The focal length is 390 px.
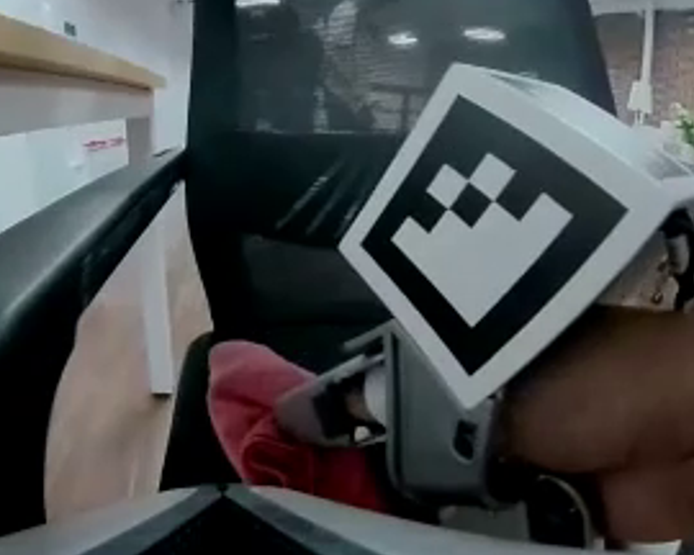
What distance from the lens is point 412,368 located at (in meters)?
0.113

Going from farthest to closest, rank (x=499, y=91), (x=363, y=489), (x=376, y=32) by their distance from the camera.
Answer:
(x=376, y=32), (x=363, y=489), (x=499, y=91)

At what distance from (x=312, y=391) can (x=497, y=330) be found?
3.66 inches

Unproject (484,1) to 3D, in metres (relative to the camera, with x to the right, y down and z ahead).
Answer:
(0.173, -0.309, 0.412)

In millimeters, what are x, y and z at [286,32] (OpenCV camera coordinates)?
(-46, -245, 356)

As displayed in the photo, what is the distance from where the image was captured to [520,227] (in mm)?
89

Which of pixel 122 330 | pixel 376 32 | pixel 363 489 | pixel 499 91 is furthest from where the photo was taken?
pixel 122 330

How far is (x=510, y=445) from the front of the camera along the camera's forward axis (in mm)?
103

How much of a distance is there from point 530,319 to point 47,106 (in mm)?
370

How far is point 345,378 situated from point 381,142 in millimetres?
303

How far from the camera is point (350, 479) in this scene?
18.2 cm

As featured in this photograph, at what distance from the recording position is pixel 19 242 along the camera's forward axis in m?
0.094

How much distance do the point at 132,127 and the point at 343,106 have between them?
46.6cm

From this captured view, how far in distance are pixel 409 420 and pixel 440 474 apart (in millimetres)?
17

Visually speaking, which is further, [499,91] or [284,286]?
[284,286]

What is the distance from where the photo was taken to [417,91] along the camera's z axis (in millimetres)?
399

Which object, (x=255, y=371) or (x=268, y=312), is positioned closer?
(x=255, y=371)

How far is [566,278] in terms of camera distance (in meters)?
0.082

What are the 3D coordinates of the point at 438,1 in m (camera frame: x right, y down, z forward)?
(0.116, -0.300, 0.400)

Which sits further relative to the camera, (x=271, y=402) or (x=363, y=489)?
(x=271, y=402)

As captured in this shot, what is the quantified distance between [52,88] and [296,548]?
38.0 cm

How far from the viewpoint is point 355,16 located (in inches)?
14.88

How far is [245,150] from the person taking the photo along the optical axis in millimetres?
339
